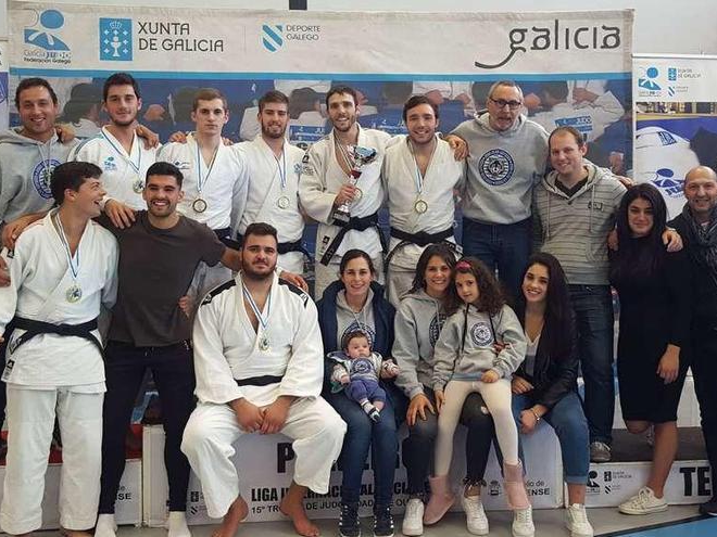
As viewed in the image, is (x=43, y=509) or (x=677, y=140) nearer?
(x=43, y=509)

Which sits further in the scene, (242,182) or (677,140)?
(677,140)

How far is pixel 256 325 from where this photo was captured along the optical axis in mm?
3579

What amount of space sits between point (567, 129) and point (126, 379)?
99.0 inches

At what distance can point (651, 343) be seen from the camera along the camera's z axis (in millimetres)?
3681

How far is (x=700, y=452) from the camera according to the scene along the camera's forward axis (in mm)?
4015

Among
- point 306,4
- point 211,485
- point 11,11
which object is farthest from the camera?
point 306,4

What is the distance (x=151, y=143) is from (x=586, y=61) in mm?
3008

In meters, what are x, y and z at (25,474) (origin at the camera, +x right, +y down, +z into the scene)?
(-1.41, 0.88, 3.20)

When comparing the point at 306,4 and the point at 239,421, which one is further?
the point at 306,4

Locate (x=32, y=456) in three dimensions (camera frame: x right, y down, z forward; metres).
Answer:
(-1.39, 0.80, 3.21)

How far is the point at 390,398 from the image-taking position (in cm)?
367

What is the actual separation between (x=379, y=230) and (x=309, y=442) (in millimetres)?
1307

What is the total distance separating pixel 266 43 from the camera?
4.99 meters

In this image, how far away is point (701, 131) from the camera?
5308mm

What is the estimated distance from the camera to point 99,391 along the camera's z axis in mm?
3334

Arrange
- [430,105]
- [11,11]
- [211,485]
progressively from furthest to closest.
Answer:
1. [11,11]
2. [430,105]
3. [211,485]

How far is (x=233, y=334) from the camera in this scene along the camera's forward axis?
11.6 feet

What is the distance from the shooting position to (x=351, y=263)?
3.69 meters

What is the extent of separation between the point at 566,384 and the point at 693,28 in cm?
472

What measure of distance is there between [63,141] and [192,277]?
3.16 ft

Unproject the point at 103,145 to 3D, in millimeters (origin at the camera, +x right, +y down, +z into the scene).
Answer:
(-1256, -605, 3710)

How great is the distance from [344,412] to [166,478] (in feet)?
3.02
